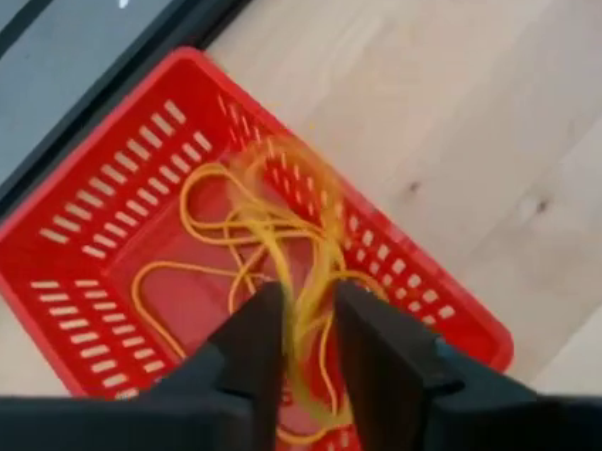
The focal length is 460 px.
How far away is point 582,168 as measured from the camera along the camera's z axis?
0.630 ft

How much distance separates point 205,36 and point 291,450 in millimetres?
192

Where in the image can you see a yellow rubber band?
(308,311)

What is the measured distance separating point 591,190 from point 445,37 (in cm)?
9.0

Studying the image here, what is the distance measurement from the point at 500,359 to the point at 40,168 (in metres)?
0.205

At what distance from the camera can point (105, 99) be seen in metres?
0.210

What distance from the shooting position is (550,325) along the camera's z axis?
181 millimetres

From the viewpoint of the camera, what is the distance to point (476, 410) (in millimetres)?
51

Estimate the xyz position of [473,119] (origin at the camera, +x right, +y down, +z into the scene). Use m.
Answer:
(0.073, -0.045, 0.202)

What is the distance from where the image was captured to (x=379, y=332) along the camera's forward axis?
78mm

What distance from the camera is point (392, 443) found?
73mm

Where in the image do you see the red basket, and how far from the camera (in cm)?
[94,240], 19.5 cm

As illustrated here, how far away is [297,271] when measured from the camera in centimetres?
19.6

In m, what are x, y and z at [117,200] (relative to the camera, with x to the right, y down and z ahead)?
(-0.078, -0.011, 0.190)

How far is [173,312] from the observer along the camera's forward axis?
20.2 cm

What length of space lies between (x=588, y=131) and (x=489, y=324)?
0.366 ft

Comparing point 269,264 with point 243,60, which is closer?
point 269,264

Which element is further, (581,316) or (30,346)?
(30,346)

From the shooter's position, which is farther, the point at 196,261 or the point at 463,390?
the point at 196,261
